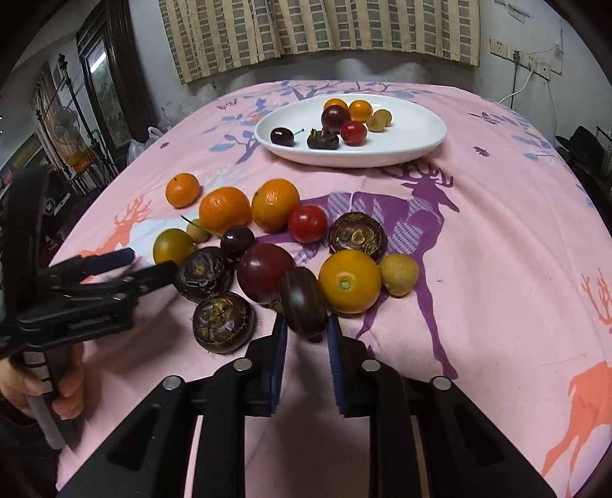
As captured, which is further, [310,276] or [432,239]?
[432,239]

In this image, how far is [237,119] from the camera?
414 millimetres

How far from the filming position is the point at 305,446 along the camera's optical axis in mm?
96

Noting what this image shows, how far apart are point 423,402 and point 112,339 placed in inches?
9.10

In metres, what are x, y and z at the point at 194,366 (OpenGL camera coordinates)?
(-0.074, -0.070, -0.131)

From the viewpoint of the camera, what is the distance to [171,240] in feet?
0.552

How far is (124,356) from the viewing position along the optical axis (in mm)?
138

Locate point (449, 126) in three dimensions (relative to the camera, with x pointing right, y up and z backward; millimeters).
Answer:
(231, 219, -286)

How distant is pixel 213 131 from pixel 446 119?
440 mm

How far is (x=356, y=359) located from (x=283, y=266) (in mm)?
73

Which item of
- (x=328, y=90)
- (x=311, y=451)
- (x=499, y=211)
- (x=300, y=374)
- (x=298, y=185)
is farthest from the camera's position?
(x=328, y=90)

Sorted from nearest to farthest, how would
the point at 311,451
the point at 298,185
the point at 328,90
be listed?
the point at 311,451 < the point at 298,185 < the point at 328,90

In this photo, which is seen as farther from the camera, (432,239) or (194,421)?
(432,239)

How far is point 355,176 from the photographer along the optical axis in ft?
0.701

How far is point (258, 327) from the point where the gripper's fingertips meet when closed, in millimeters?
37

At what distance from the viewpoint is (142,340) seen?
0.146m

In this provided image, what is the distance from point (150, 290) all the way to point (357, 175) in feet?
0.671

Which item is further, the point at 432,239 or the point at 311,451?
the point at 432,239

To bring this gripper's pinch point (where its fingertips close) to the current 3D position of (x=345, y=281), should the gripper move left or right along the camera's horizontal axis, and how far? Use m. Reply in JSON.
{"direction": "right", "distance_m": 0.019}

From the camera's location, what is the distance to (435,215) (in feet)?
0.581

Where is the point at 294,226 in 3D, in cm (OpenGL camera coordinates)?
(-0.9, 2.4, -16.6)

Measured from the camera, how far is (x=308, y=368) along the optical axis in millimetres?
125

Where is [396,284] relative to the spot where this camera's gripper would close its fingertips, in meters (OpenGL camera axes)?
(0.051, 0.023, -0.003)

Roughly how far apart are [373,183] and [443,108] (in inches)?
13.19

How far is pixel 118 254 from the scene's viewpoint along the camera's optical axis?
7.20 inches

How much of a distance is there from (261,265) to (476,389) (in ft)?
0.492

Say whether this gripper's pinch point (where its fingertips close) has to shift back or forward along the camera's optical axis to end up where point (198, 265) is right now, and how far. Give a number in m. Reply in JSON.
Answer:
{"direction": "forward", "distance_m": 0.029}
